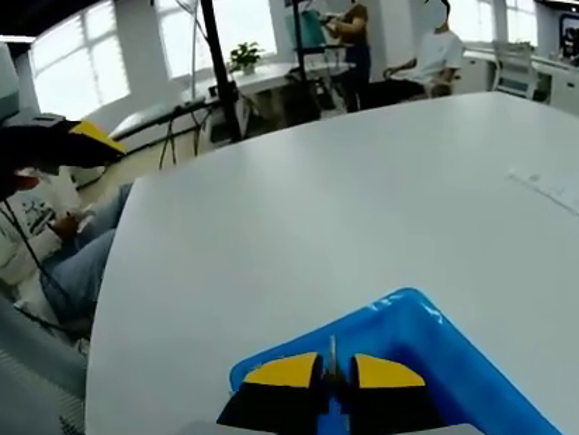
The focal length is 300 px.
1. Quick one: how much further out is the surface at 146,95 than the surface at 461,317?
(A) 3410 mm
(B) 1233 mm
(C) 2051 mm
A
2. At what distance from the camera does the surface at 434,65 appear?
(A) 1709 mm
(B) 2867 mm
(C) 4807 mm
A
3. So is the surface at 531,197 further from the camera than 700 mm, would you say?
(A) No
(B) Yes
A
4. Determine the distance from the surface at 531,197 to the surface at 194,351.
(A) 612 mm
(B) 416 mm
B
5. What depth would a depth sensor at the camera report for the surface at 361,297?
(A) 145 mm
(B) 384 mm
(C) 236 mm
C
